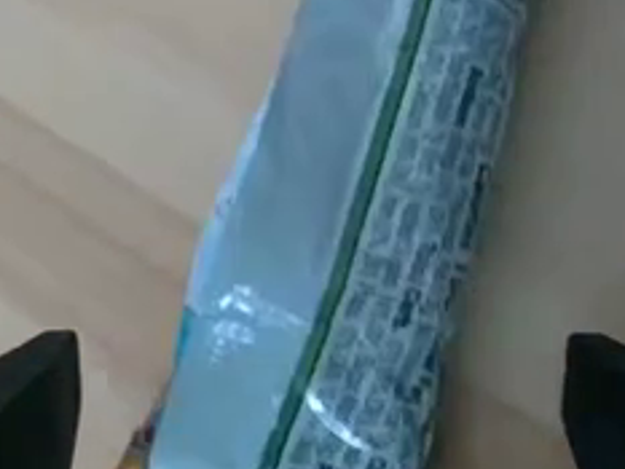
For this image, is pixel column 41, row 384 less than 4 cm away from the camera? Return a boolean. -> False
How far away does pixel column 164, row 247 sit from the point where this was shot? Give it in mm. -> I'd say 130 mm.
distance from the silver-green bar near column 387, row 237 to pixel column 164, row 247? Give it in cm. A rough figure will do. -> Around 4 cm.
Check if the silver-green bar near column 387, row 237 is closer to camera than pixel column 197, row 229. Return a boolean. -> True
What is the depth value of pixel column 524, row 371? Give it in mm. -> Looks like 114 mm.
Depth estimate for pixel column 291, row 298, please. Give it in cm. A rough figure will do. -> Depth: 10 cm.
